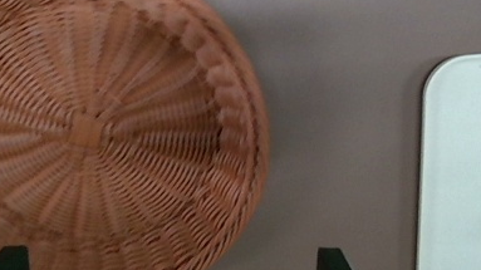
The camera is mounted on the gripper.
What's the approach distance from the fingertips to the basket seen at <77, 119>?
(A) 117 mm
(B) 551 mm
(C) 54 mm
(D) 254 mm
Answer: (D) 254 mm
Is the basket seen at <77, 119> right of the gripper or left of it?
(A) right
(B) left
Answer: (B) left
